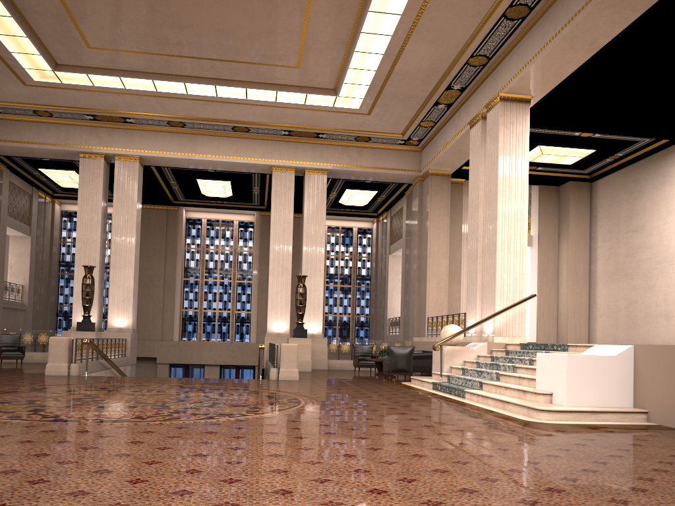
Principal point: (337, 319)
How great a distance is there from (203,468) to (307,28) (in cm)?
1089

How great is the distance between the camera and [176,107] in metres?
16.3

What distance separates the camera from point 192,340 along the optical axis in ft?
81.9

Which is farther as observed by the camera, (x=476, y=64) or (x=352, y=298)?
(x=352, y=298)

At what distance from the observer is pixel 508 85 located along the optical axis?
12.3 meters

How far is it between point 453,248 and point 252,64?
8.70 m

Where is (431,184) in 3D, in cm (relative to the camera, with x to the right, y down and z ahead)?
(296, -425, 1828)

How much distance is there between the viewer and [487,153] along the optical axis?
13.1m

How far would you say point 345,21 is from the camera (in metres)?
11.9

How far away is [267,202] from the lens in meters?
23.4

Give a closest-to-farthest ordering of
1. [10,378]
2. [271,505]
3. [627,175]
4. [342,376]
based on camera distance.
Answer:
[271,505]
[10,378]
[342,376]
[627,175]

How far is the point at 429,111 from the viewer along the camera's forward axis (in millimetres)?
15795

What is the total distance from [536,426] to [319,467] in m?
3.41

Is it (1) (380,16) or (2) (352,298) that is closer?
(1) (380,16)

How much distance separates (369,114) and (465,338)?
23.1ft

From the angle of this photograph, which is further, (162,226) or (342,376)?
(162,226)

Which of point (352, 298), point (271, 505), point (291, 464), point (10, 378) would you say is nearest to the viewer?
point (271, 505)

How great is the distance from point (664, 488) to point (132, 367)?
16241 millimetres

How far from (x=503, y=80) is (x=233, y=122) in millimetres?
8101

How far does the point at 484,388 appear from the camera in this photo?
31.6 feet

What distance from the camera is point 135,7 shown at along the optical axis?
11.6 meters

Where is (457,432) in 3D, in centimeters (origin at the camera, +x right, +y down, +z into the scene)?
(122, 115, 592)

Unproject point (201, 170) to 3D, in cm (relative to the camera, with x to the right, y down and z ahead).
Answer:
(-459, -502, 1960)
